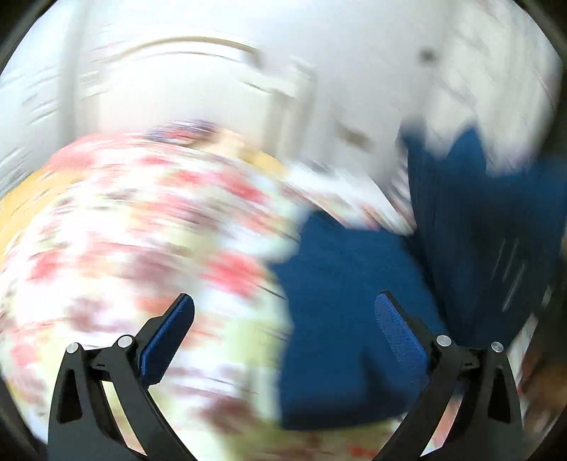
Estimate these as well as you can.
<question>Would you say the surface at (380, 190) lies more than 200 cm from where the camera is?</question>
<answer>no</answer>
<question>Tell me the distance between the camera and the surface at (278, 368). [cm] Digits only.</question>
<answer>18.7</answer>
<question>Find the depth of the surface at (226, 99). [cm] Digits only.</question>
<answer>96.0</answer>
